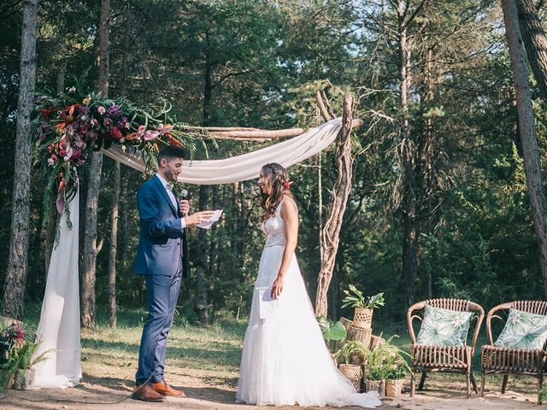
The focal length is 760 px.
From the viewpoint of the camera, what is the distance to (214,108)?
17078mm

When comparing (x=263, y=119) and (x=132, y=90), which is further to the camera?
(x=263, y=119)

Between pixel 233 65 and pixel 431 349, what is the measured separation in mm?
12698

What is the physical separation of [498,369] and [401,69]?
11677 millimetres

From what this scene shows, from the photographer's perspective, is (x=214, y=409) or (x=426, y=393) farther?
(x=426, y=393)

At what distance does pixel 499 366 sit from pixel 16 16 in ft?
45.3

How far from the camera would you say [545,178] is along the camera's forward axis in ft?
40.0

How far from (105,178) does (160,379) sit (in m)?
12.1

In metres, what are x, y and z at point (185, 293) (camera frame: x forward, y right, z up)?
(22.27, -2.58, -2.58)

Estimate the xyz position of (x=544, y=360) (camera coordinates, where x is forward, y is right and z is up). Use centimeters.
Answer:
(709, 252, -145)

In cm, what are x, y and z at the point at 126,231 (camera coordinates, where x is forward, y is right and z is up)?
(2095, -405, -72)

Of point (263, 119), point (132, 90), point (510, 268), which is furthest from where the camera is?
point (263, 119)

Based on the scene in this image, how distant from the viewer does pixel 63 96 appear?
706 cm

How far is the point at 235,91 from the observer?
63.2 ft

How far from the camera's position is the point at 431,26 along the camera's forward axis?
1772 cm

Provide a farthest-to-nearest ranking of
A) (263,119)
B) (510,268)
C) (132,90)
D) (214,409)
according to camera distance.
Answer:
(263,119) → (132,90) → (510,268) → (214,409)

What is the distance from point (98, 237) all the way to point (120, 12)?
30.2ft

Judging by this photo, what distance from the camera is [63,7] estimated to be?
48.3 feet

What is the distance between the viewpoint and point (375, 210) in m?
18.3

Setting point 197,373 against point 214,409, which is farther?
point 197,373

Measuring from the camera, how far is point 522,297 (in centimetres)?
1344

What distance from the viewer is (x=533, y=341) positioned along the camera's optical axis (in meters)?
7.11

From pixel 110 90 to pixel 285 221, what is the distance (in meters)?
11.6
